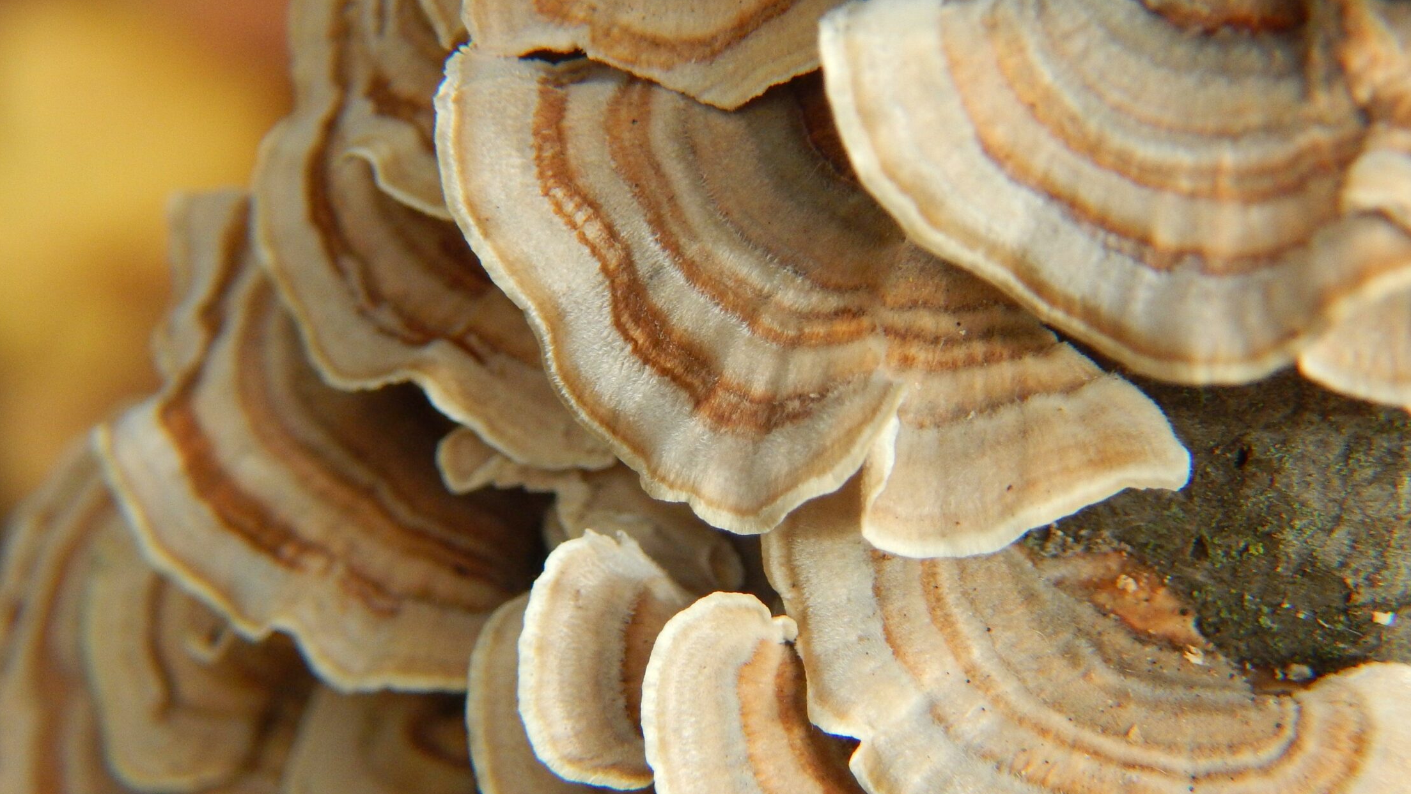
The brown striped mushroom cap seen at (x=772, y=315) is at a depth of 3.2 inches.
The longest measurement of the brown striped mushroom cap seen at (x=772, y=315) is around 1.7 inches.
